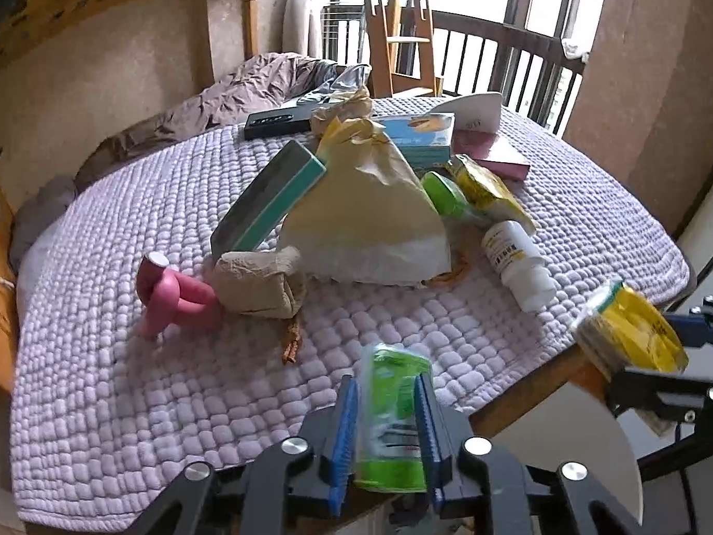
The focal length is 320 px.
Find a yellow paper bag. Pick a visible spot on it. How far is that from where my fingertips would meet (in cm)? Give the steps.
Where the fingertips would meet: pixel (382, 393), depth ≈ 13.1 cm
Yellow paper bag: pixel (367, 222), depth ≈ 16.4 cm
Forward = object depth - fingertip depth = 16.4 - 13.1 = 3.3 cm
Right of the fingertips ≈ -0.8 cm
Down from the fingertips ≈ -8.1 cm
Distance = sqrt(forward^2 + right^2 + down^2) = sqrt(3.3^2 + (-0.8)^2 + (-8.1)^2) = 8.8 cm
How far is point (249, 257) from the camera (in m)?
0.147
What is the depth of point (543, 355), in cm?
16.4
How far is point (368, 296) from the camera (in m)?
0.178
